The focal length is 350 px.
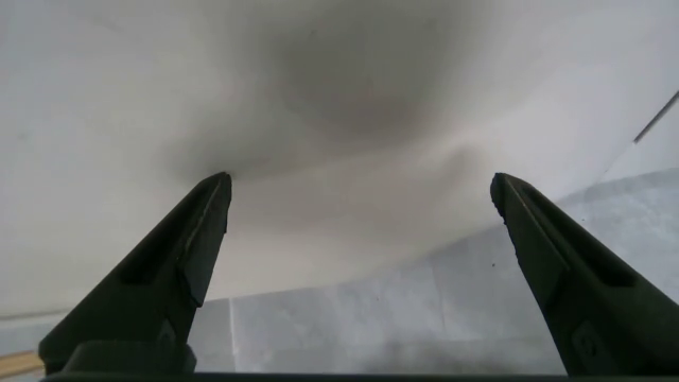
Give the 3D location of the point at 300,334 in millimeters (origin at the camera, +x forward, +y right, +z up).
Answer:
(835, -89, -350)

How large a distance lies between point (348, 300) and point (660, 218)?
1.910 ft

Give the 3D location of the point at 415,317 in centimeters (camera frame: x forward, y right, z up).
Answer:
(70.7, 15.9, -26.1)

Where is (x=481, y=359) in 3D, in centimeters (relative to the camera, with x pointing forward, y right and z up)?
(63.2, 26.4, -31.1)

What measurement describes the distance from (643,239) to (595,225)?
0.064m

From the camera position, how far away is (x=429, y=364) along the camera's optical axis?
2.218 feet

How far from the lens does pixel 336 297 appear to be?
2.632 ft

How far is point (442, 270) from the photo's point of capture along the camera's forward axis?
69.5 cm

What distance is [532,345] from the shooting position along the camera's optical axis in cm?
59.6

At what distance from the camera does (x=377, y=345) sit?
0.736 metres

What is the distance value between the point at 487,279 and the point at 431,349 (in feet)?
0.584

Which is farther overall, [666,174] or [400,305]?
[400,305]

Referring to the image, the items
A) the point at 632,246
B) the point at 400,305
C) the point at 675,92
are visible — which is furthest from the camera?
the point at 400,305

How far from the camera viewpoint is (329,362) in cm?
78.4

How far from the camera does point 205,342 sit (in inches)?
32.79

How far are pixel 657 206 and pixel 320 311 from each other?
0.666m

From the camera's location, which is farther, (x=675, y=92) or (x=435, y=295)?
(x=435, y=295)

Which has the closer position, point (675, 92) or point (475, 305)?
point (675, 92)

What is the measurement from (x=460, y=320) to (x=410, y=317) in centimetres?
10.1

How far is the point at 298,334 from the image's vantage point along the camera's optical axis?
32.94 inches

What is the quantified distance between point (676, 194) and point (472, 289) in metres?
0.352

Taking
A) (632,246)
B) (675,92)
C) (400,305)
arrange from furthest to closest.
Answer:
(400,305), (632,246), (675,92)

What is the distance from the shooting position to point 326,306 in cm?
81.3
